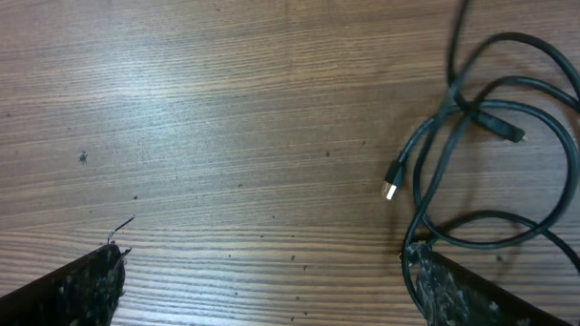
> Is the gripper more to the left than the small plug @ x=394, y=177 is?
Yes
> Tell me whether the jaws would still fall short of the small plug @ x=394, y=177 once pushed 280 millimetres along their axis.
No
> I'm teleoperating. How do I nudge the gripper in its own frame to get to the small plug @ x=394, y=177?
99 millimetres right, 58 millimetres down, 152 millimetres forward
